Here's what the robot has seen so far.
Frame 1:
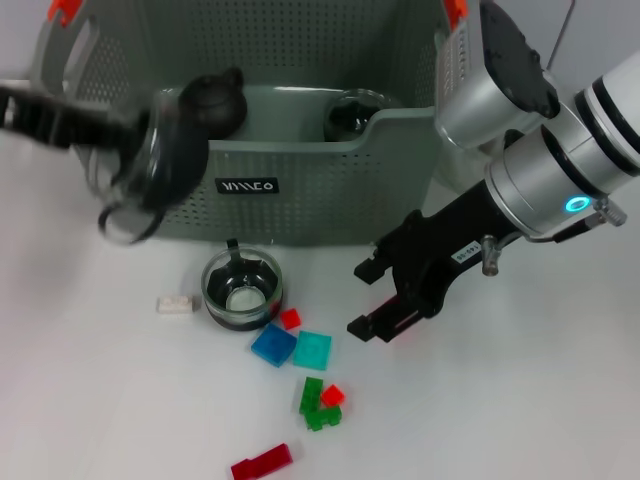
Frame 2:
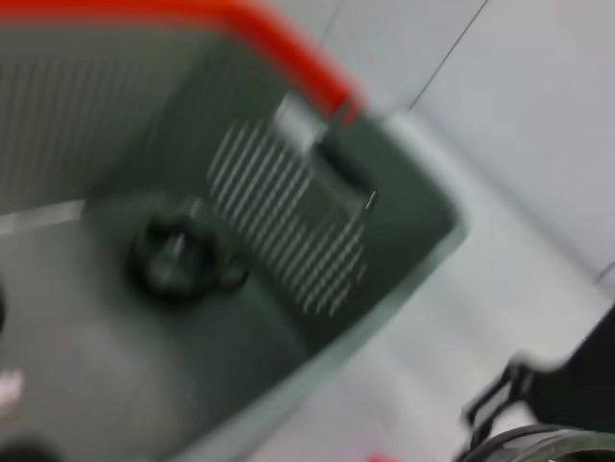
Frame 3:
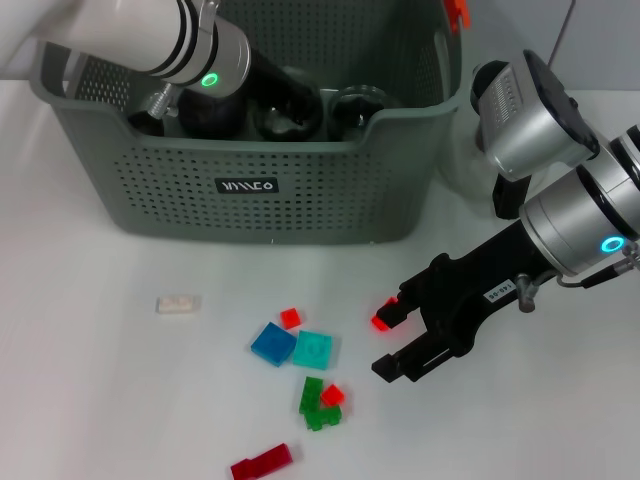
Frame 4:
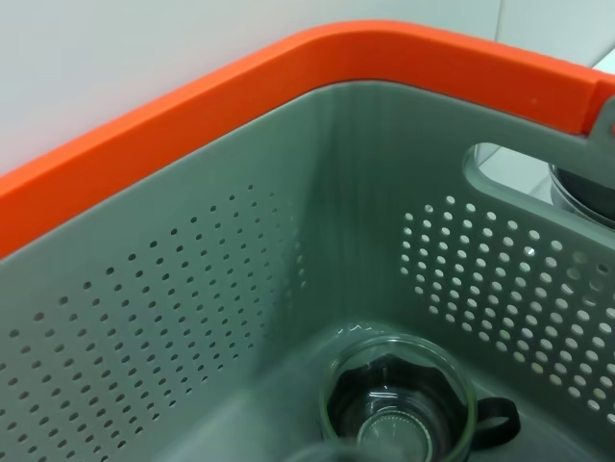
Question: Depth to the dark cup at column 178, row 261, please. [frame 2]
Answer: 49.0 centimetres or so.

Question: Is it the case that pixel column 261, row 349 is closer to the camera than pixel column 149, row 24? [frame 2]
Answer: no

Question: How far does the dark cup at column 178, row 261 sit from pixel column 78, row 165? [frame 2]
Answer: Best guess: 10.9 centimetres.

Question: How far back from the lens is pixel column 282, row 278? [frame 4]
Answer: About 31.0 centimetres.

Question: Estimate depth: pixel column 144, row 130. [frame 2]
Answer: Roughly 47.3 centimetres.

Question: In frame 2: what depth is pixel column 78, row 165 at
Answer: Somewhere near 45.1 centimetres.

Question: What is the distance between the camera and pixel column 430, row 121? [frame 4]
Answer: About 25.3 centimetres.

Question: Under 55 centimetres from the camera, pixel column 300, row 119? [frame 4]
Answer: yes

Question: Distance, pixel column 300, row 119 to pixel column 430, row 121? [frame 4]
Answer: Just about 5.6 centimetres.

